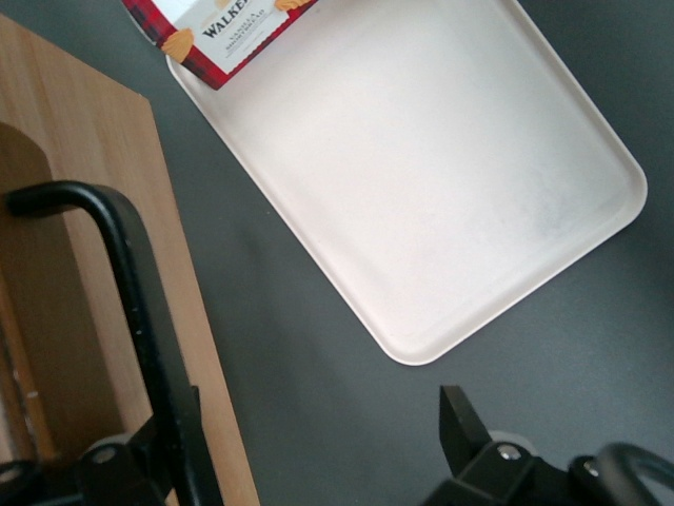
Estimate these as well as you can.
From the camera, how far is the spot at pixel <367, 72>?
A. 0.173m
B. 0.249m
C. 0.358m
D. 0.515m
C. 0.358m

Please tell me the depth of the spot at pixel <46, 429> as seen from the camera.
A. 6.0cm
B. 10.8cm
B. 10.8cm

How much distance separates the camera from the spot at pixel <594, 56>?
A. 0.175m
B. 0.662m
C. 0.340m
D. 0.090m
C. 0.340m

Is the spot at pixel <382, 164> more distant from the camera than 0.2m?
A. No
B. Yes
B. Yes

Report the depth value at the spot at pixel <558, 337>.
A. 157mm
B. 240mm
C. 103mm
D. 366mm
D. 366mm

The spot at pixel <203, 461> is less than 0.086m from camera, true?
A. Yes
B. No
B. No

